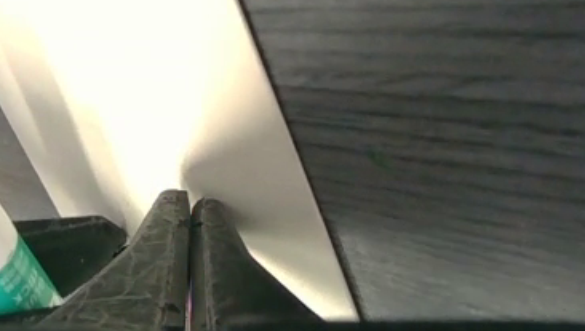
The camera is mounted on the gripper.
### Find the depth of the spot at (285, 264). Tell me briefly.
Maybe 5.7 inches.

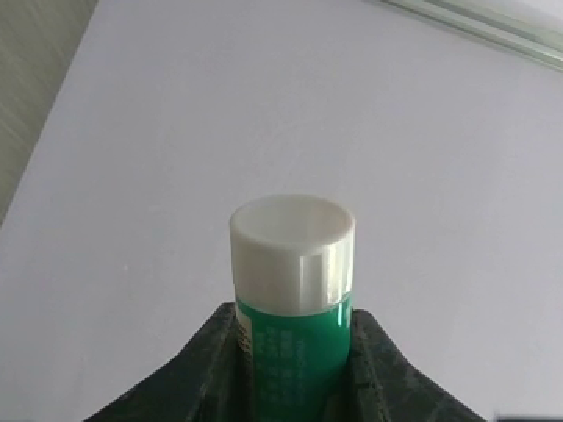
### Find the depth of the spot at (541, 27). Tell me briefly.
Maybe 32.2 inches.

